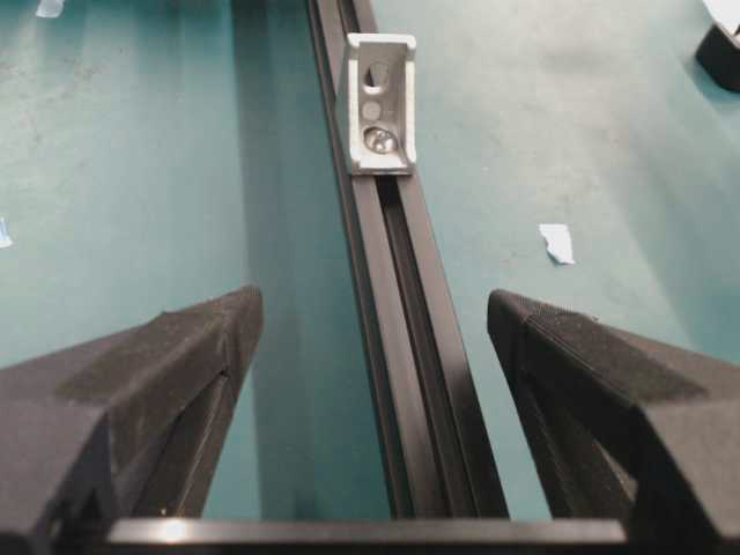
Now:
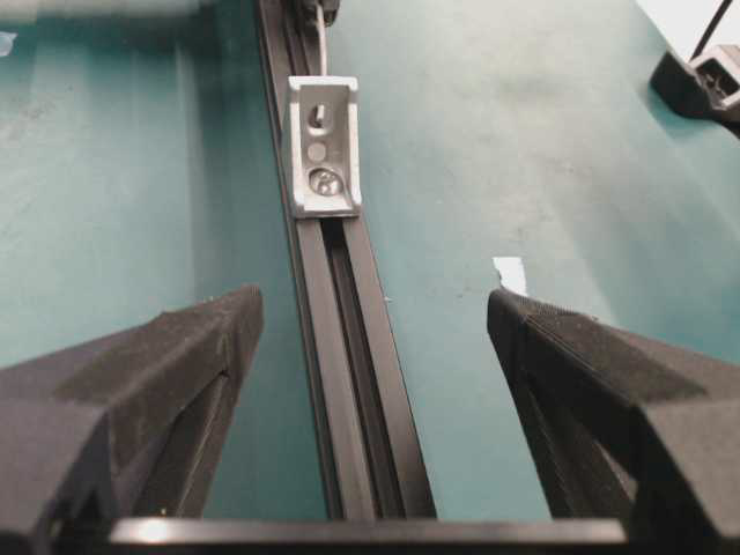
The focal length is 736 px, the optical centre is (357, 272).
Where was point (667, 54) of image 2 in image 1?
[714, 27]
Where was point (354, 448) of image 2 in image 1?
[412, 395]
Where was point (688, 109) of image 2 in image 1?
[733, 82]
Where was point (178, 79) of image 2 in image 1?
[226, 42]
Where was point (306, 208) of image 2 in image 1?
[362, 165]
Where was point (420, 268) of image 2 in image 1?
[467, 232]
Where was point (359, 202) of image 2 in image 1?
[413, 161]
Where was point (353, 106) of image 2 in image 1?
[410, 65]
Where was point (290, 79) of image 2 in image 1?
[350, 35]
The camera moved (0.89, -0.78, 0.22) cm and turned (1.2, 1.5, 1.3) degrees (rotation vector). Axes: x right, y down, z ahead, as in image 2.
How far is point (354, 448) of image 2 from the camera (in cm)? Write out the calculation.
In image 1: (412, 395)
Lens distortion: small
Corrected for the turn = (412, 395) rotated by (-1.2, -1.5, -1.3) degrees = (396, 410)
Parallax in x = 396 - 354 = 42 px
Pixels from centre = 396 - 357 = 39 px
Depth = (focal length * move right - pixels from centre * move ahead) / parallax = (736 * 0.89 - 39 * 0.22) / 42 = (655.04 - 8.58) / 42 = 646.46 / 42 = 15.4 cm
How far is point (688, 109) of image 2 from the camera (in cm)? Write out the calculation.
In image 1: (733, 82)
Lens distortion: small
Corrected for the turn = (733, 82) rotated by (-1.2, -1.5, -1.3) degrees = (703, 93)
Parallax in y = 93 - 109 = -16 px
Pixels from centre = 93 - 272 = -179 px
Depth = (focal length * move down - pixels from centre * move ahead) / parallax = (736 * (-0.78) - (-179) * 0.22) / (-16) = (-574.08 - (-39.38)) / (-16) = -534.7 / (-16) = 33.4 cm
